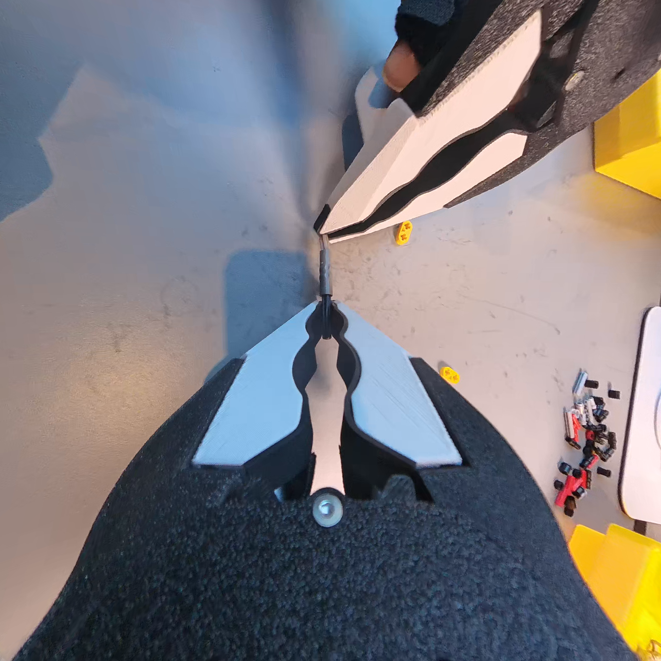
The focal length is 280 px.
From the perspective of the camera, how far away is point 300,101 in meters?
0.154

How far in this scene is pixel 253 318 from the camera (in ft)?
0.466

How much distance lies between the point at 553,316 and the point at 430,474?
25.3 centimetres

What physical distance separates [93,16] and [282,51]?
0.274 feet

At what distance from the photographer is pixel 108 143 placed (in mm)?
120

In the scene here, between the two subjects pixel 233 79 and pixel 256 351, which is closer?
pixel 256 351

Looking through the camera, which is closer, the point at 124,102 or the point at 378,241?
the point at 124,102

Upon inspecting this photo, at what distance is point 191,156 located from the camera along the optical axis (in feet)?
0.434

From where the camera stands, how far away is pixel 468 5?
0.272 feet

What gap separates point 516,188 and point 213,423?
27.6cm

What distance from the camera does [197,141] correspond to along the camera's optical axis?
0.133 metres

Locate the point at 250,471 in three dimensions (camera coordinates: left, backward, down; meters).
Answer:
(0.018, -0.062, 0.032)

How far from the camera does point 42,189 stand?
111 mm

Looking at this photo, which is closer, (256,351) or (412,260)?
(256,351)

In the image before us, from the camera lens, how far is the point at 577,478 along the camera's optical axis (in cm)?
24.4

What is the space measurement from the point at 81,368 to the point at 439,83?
6.70 inches

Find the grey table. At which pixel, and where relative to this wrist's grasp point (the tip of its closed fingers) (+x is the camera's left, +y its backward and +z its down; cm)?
(143, 286), offset (8.3, 2.9, -0.5)

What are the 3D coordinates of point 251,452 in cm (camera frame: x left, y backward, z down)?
(1.9, -6.5, 2.9)
